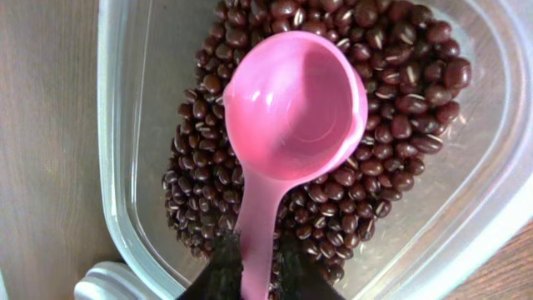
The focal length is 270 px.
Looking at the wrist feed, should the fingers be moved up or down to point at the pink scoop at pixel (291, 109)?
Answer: up
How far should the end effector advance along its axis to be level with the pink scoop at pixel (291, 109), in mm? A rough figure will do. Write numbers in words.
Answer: twenty-two millimetres
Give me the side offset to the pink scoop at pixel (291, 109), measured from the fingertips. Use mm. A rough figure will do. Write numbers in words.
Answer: right ten millimetres
